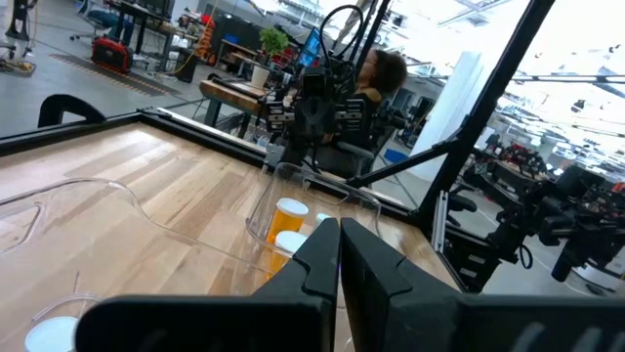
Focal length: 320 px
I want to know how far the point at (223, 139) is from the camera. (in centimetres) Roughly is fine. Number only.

80

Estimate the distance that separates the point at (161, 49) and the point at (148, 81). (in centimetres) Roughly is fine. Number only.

63

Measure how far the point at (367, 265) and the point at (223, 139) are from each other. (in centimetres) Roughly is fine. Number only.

78

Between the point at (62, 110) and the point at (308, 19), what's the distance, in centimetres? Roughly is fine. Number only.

438

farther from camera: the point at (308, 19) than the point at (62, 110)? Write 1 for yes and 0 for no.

1

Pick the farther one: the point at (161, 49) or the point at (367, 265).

point at (161, 49)

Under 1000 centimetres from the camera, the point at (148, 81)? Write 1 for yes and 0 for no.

1

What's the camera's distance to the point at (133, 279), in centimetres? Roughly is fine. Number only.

31

